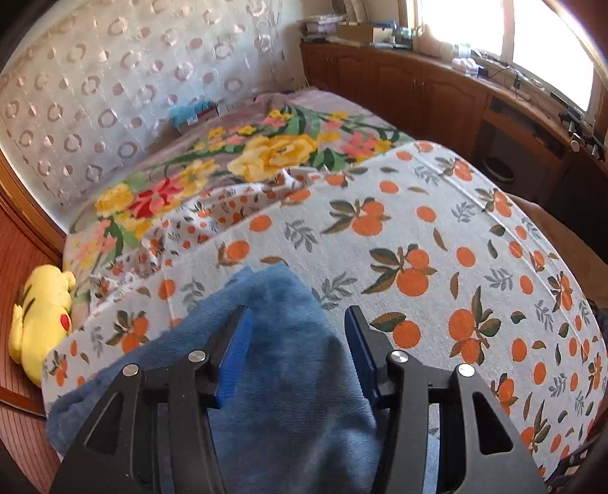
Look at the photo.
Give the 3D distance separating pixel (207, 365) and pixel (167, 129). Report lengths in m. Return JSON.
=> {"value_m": 1.769}
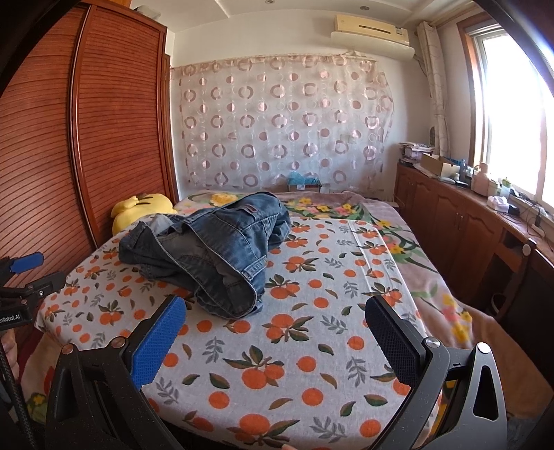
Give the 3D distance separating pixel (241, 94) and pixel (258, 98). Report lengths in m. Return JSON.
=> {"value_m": 0.182}
